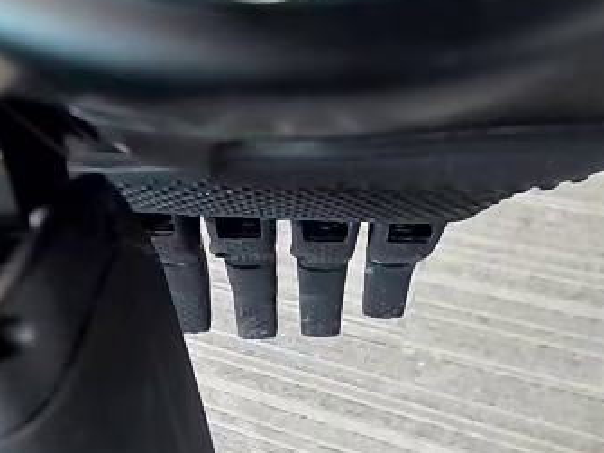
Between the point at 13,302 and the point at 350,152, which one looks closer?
the point at 13,302

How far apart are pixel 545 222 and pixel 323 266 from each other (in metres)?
0.508

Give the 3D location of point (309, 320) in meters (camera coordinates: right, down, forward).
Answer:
(0.002, 0.030, 0.170)

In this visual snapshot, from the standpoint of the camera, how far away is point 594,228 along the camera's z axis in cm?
57.2

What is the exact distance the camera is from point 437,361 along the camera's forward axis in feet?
1.900

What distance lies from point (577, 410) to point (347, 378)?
0.779 ft

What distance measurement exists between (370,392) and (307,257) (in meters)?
0.487

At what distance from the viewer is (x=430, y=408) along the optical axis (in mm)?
568

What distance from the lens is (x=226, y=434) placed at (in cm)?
62.6

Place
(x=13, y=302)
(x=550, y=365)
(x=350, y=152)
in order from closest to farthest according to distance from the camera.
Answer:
(x=13, y=302) < (x=350, y=152) < (x=550, y=365)

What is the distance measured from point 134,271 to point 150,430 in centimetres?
1.8

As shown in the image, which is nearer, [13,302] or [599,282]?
[13,302]

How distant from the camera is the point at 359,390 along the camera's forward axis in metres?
0.596

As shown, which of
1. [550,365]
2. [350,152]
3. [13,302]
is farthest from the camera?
[550,365]

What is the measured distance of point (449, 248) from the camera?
60.8 centimetres

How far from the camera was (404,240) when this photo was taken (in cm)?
14.0

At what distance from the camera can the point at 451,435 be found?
55.5 centimetres

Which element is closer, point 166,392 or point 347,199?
point 166,392

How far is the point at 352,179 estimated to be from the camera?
0.077 m

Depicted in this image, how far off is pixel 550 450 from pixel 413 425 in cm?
13.6

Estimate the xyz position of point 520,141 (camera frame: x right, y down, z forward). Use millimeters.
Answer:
(28, -11, 70)

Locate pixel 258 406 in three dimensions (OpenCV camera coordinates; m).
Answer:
(-0.051, 0.212, 0.623)

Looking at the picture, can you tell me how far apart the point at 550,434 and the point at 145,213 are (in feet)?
1.830
